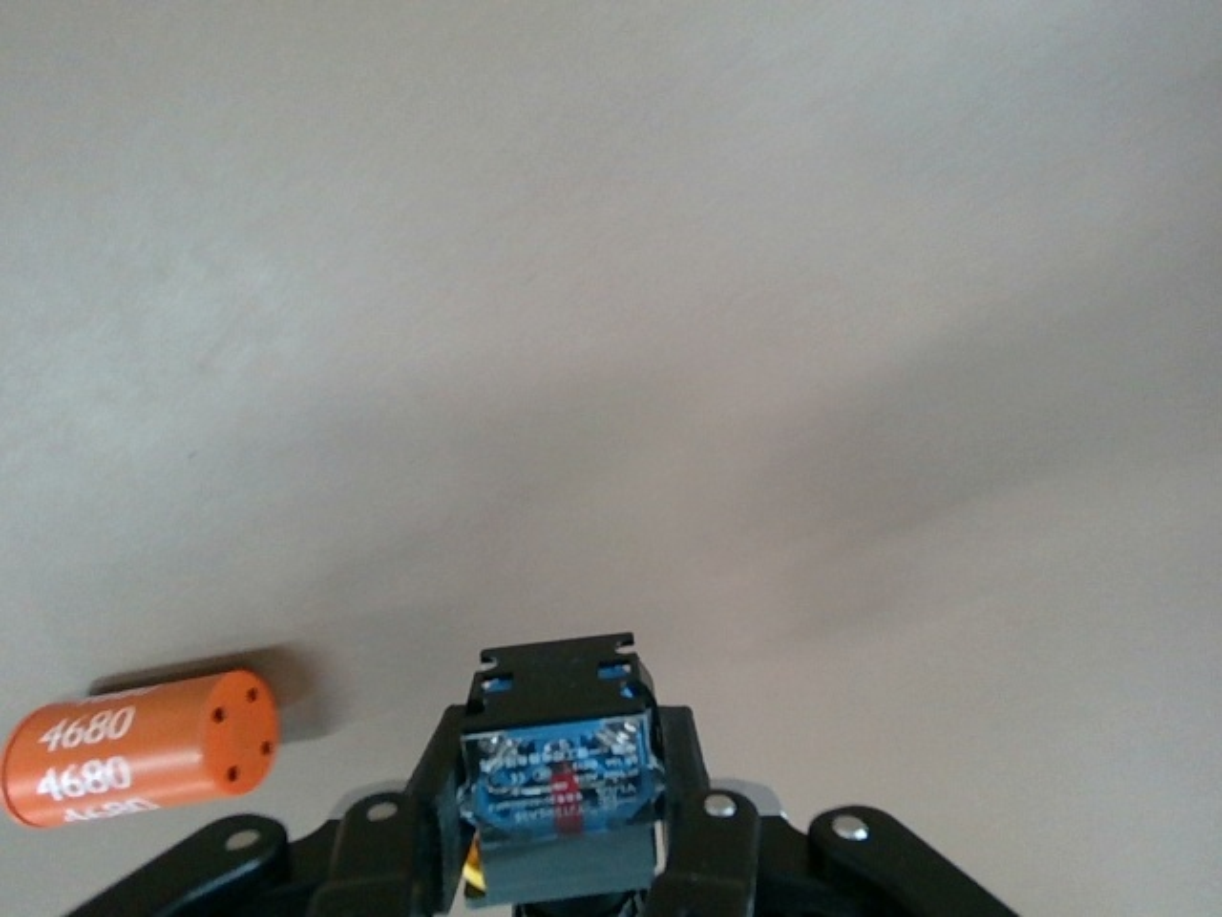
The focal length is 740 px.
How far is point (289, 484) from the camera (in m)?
0.263
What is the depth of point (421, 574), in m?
0.273
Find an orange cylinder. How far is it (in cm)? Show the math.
Pixel: (138, 740)
Edge pixels: (127, 689), (149, 811)
Apparent size = √((149 − 127)² + (811 − 689)²) = 124 px
Physical size ≈ 4.5 cm
Depth = focal length × physical size / apparent size = 740 × 4.5 / 124 = 26.9 cm
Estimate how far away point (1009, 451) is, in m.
0.250
